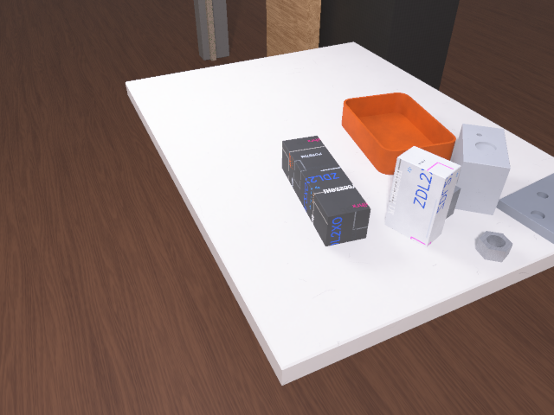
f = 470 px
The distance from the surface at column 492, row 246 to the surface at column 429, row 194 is 4 inches.
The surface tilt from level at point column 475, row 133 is 2 deg.
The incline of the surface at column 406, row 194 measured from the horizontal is 90 deg.
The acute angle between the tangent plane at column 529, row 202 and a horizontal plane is 0 deg.
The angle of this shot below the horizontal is 39 deg.
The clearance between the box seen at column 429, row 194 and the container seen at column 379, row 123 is 3 inches.
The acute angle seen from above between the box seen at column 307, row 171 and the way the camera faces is 17 deg.
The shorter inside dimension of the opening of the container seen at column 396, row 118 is 4 inches.
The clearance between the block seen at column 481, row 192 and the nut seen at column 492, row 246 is 2 inches.
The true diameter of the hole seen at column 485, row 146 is 1 inch.
